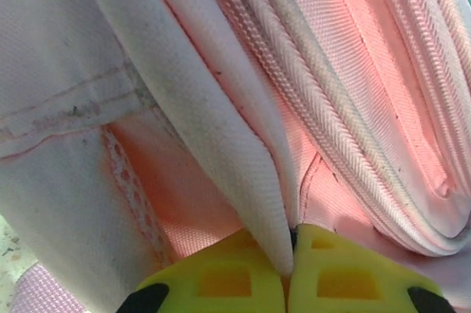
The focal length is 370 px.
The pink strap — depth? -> ~5.4 inches.
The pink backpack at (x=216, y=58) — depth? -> ~2.9 inches.
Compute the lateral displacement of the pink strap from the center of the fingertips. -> Left 3.6 inches.
